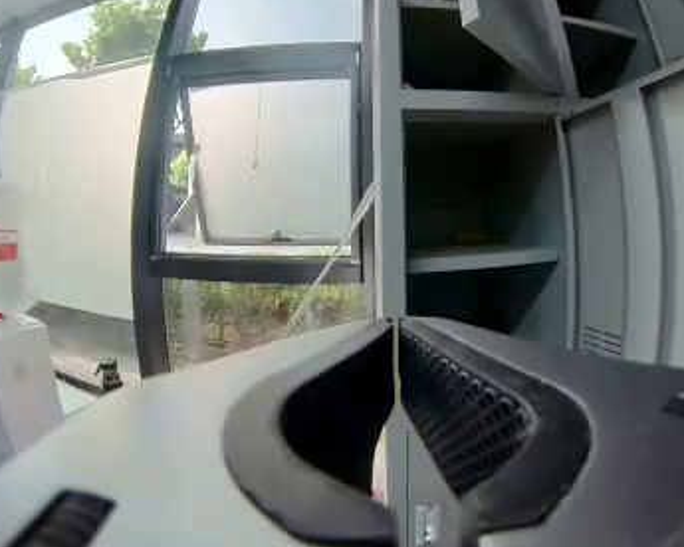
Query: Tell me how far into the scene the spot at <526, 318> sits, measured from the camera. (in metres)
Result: 0.545 metres.
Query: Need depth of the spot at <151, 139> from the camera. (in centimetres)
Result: 108.3 centimetres.
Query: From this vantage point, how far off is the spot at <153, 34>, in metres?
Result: 1.077 metres.
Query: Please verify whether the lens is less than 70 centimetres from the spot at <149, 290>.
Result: No.
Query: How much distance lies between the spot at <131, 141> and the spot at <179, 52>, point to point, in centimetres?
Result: 47.0 centimetres.
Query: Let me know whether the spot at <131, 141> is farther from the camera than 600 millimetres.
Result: Yes.
